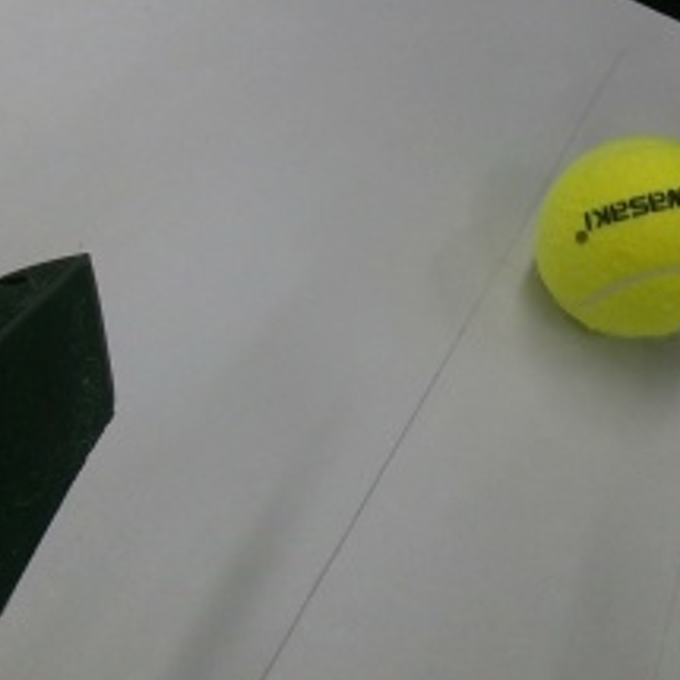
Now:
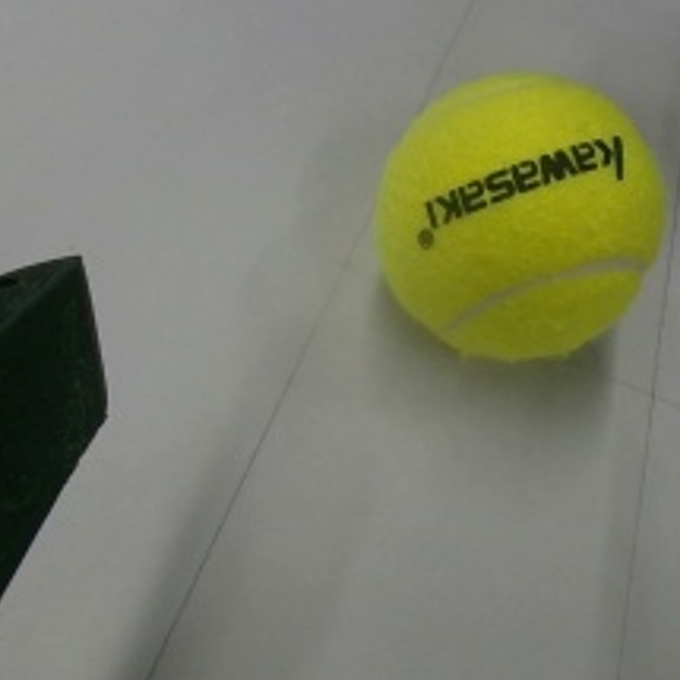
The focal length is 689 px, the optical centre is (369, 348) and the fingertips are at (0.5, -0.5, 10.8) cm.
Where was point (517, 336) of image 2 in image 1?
[635, 313]
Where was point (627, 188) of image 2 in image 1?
out of view
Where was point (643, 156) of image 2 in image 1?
out of view
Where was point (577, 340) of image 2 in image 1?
[677, 323]
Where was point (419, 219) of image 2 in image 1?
[577, 224]
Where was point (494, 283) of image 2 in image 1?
[627, 271]
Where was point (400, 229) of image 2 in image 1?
[561, 230]
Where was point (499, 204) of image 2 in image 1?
[637, 218]
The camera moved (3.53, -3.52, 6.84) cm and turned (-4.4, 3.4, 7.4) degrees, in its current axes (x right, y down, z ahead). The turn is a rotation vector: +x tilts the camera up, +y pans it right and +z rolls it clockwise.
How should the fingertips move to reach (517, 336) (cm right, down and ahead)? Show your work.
Same point in image 1: (635, 313)
Lens distortion: small
Corrected for the turn = (635, 313) rotated by (4.4, -3.4, -7.4) degrees = (581, 230)
Disparity in y = 230 - 336 = -106 px
Pixels from centre = 230 - 348 = -118 px
Depth = (focal length * move down - pixels from centre * move ahead) / disparity = (689 * (-3.52) - (-118) * 6.84) / (-106) = (-2425.28 - (-807.12)) / (-106) = -1618.16 / (-106) = 15.3 cm
Right of the camera = (x - centre x) * depth / focal length = (517 - 369) * 15.3 / 689 = 3.3 cm
Down from the camera = (y - centre y) * depth / focal length = (336 - 348) * 15.3 / 689 = -0.3 cm
Offset = (right, down, depth) - fingertips = (3.3, -0.3, 15.3) - (0.5, -0.5, 10.8) = (2.8, 0.2, 4.5) cm
Is that point where the fingertips would close? no
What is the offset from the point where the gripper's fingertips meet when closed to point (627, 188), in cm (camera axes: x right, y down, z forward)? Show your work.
Same point in image 1: out of view, so can't triangulate
Depth by eye ~ 13.9 cm
Right of the camera = (x - centre x) * depth / focal length = (627 - 369) * 13.9 / 689 = 5.2 cm
Down from the camera = (y - centre y) * depth / focal length = (188 - 348) * 13.9 / 689 = -3.2 cm
Offset = (right, down, depth) - fingertips = (5.2, -3.2, 13.9) - (0.5, -0.5, 10.8) = (4.7, -2.7, 3.1) cm
Is that point where the fingertips would close? no
